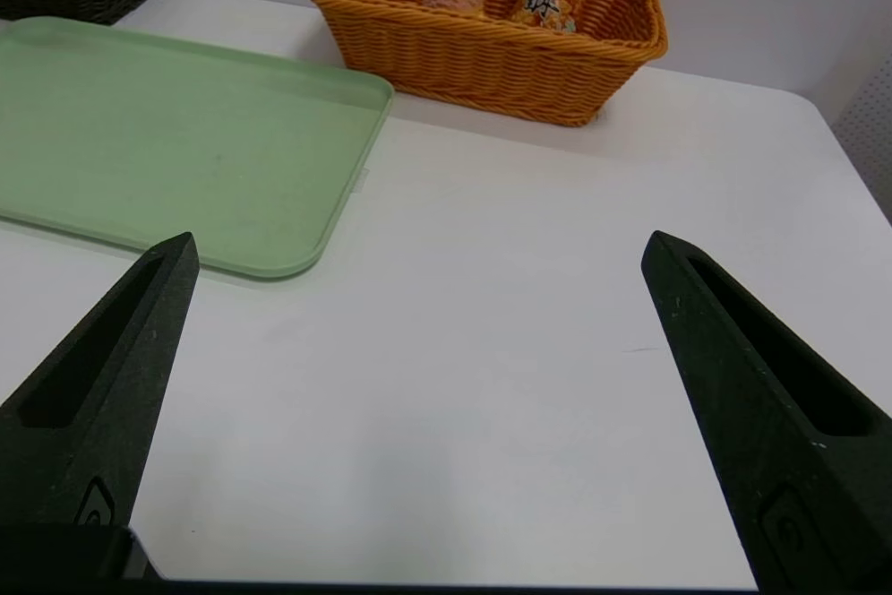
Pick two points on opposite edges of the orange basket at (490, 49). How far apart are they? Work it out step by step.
True size ≈ 26.8 cm
Edges: (334, 38), (667, 38)
Size in pixels = 667 - 334 = 333 px
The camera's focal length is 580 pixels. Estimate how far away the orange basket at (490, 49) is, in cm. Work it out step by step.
Depth = focal length · true size / size in pixels = 580 · 26.8 / 333 = 46.7 cm
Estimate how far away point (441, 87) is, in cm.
51.7
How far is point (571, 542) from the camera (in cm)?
25.6
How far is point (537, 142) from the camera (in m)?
0.492
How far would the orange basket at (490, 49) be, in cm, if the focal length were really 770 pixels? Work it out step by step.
Depth = focal length · true size / size in pixels = 770 · 26.8 / 333 = 62.0 cm
